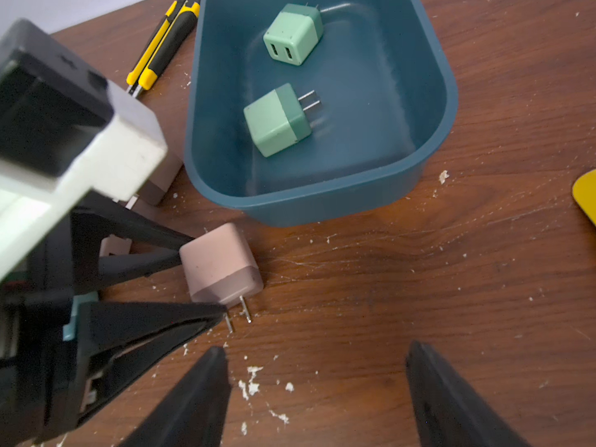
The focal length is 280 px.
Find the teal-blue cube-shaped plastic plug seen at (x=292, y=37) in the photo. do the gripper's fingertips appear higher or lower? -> lower
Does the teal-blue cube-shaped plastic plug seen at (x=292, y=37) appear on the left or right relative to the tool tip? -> left
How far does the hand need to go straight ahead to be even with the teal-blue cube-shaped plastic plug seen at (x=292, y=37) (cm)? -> 23.6
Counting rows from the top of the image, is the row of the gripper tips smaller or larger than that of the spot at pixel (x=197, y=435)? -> smaller
